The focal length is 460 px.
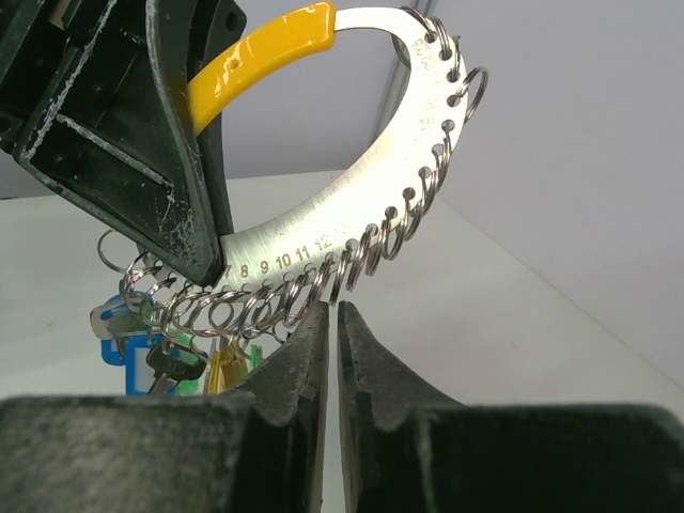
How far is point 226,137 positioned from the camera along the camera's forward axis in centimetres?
75.8

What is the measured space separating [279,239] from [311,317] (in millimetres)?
43

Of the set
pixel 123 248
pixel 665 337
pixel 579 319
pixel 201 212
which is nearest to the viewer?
pixel 201 212

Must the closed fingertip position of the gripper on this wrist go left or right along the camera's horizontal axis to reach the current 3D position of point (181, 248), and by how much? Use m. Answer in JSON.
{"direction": "left", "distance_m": 0.053}

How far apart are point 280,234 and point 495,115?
67.1 cm

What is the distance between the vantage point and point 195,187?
0.520 feet

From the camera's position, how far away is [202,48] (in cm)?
18.5

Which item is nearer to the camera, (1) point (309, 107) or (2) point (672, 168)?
(2) point (672, 168)

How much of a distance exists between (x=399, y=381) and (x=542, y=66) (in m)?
0.71

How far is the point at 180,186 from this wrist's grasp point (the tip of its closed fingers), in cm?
7.0

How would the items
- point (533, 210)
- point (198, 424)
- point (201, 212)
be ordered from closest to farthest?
1. point (198, 424)
2. point (201, 212)
3. point (533, 210)

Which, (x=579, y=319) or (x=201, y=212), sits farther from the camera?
(x=579, y=319)

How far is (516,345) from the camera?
580 millimetres

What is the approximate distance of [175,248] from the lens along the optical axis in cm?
16.1

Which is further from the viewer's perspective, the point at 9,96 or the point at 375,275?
the point at 375,275

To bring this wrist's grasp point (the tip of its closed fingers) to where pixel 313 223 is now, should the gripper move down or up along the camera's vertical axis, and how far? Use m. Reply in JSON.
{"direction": "up", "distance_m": 0.028}

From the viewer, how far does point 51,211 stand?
56.4cm

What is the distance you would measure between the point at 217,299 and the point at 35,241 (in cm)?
46.4

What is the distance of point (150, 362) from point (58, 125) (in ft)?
0.32

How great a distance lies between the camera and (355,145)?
927mm

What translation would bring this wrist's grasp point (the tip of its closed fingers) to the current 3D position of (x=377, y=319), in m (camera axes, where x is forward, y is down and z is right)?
(0.409, 0.058, 0.046)

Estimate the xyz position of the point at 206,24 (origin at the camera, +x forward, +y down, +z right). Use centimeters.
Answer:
(18.5, -9.4, -5.5)

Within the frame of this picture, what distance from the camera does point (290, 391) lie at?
78 millimetres

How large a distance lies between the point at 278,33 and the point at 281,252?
0.08m

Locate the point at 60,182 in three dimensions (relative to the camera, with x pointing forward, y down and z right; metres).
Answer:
(0.170, -0.028, -0.105)

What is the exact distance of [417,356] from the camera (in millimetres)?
524

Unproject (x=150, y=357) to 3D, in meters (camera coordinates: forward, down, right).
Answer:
(0.189, 0.042, -0.080)
